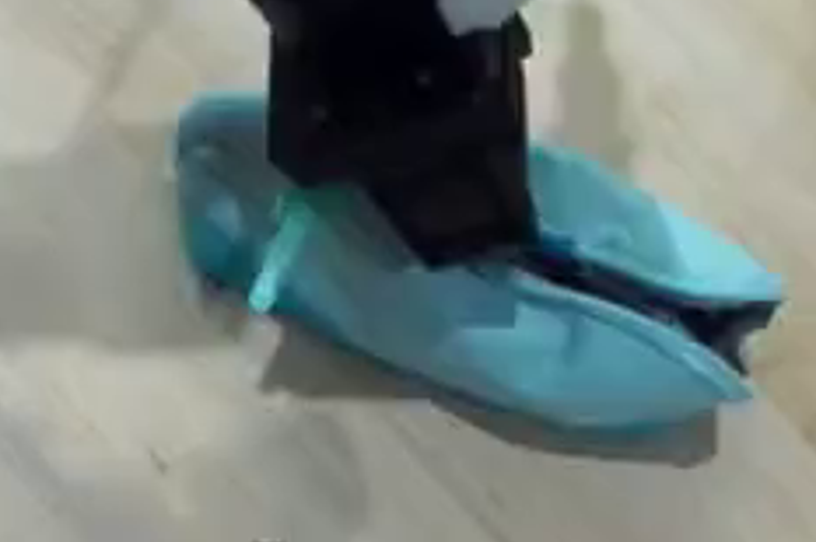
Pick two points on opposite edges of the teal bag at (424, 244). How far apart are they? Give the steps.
Actual span ≈ 22.2 cm
Edge pixels: (176, 165), (740, 346)
Span in the image = √((740 − 176)² + (346 − 165)²) = 592 px
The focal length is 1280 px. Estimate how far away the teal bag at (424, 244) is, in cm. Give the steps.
Distance from the camera = focal length × actual span / span in the image = 1280 × 22.2 / 592 = 48.0 cm
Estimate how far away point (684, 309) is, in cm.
49.9
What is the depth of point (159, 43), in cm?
52.0
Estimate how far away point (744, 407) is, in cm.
55.1
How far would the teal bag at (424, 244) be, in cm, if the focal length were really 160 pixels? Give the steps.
Distance from the camera = focal length × actual span / span in the image = 160 × 22.2 / 592 = 6.0 cm
